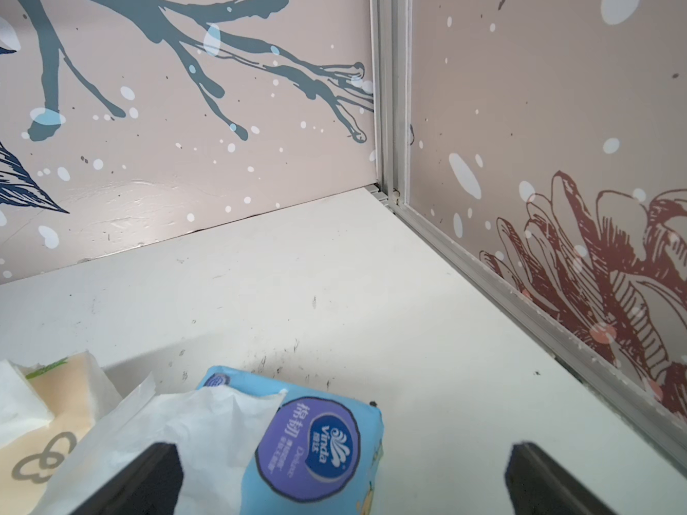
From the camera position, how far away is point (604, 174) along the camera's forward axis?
0.277 m

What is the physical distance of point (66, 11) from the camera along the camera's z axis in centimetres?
37.1

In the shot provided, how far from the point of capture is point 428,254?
0.367 meters

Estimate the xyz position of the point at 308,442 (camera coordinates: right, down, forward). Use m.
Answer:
(-0.016, 0.077, 0.153)

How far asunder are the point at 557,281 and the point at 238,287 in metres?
0.313

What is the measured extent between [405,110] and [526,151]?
0.214 metres

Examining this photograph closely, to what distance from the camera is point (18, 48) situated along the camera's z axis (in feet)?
1.210

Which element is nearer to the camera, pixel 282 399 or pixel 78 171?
pixel 282 399

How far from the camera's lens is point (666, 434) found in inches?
9.83

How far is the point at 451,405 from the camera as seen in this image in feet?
0.753

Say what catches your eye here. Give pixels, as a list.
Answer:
- white sheet (192,427)

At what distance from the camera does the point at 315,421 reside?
16.1 cm

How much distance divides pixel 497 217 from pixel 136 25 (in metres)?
0.462

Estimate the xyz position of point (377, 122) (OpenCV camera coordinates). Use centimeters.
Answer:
(5.2, -19.6, 54.2)

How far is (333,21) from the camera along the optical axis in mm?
476

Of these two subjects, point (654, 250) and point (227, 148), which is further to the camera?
point (227, 148)

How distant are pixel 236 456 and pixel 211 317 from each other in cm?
18.7

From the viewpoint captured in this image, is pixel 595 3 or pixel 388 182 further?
pixel 388 182
